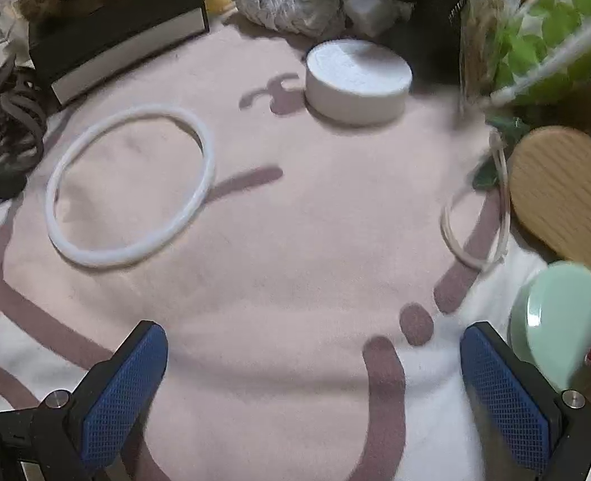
How far does the camera sit from the spot at pixel (457, 108) in cm? Number only.
Answer: 15.2
How far does the camera sit from the spot at pixel (541, 467) in cm? Number only.
Answer: 5.0
How far does the camera sit from the spot at pixel (38, 276) in cm? Number only.
Answer: 11.0
How far does the camera sit from the spot at pixel (221, 344) in cm? Number only.
Answer: 10.1
How far does the camera sit from the spot at pixel (351, 457) in cm? Number only.
Answer: 8.2
